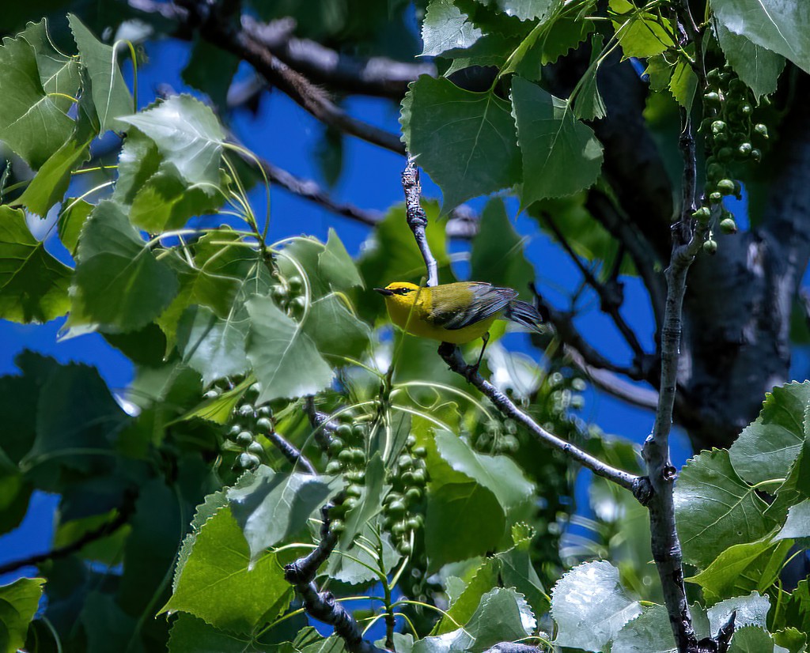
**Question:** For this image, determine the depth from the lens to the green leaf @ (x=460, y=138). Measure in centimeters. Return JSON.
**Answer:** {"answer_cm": 81.4}

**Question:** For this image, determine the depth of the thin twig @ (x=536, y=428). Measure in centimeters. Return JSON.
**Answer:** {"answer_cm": 81.4}

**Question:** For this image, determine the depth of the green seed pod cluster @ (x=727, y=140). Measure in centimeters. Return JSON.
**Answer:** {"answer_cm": 73.3}

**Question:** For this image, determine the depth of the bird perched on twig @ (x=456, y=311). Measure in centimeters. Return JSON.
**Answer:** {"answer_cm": 99.1}

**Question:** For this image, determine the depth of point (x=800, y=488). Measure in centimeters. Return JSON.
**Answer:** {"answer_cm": 74.5}

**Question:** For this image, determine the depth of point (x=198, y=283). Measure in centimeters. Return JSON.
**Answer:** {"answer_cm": 93.9}

